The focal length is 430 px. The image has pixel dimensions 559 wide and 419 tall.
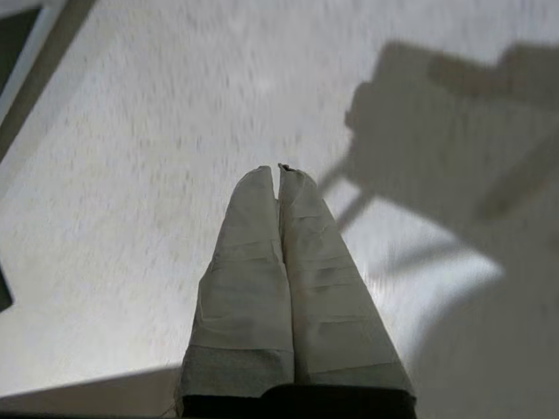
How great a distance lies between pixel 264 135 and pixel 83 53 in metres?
0.134

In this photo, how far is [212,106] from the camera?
0.186 m

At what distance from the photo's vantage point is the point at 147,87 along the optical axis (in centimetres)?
20.7

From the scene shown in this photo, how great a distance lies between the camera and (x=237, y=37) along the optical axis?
169mm

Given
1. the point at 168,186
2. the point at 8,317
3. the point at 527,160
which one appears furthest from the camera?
the point at 8,317

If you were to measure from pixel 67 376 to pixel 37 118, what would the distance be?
0.825 feet

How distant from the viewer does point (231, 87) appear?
178 mm

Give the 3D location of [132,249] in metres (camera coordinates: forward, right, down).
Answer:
(0.256, -0.092, 0.025)

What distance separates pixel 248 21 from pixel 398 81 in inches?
2.46

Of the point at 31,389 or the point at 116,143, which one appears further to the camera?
the point at 31,389

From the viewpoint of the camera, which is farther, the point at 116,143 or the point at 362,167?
the point at 116,143

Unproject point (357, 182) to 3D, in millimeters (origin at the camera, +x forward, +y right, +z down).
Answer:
(167, 30, -10)

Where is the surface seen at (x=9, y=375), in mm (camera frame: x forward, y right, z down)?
(505, -347, 215)

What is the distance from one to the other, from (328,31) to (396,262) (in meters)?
0.091

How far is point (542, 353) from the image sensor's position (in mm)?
156

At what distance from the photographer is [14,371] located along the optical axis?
48.9 cm

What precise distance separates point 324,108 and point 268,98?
0.079 feet

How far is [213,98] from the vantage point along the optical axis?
0.605 ft

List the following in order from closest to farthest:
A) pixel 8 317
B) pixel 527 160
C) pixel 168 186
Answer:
1. pixel 527 160
2. pixel 168 186
3. pixel 8 317

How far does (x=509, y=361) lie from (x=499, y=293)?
1.09 inches

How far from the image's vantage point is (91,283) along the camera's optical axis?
29.9 centimetres

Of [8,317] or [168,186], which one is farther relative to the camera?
[8,317]

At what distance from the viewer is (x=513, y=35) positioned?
0.128 metres
